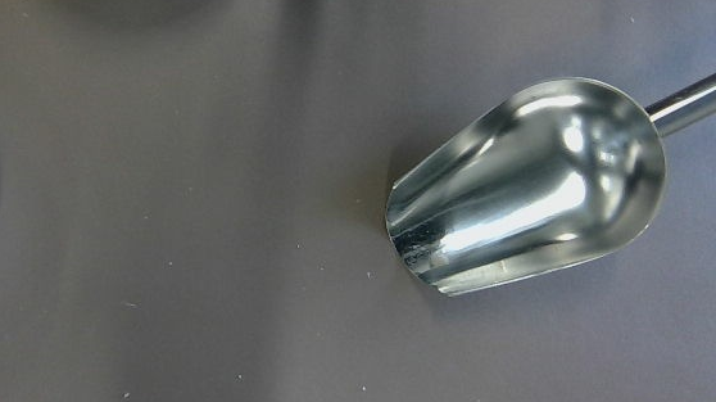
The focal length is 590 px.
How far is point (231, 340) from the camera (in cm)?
33.7
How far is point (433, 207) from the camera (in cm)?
33.6
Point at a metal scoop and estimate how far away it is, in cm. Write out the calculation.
Location: (552, 181)
Edges: (386, 219), (662, 146)
Apparent size = sqrt((662 - 386)^2 + (219 - 146)^2) = 285 px
Real size: about 14.9 cm
Distance from the camera = focal length * real size / apparent size = 590 * 14.9 / 285 = 30.8 cm
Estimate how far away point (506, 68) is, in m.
0.36
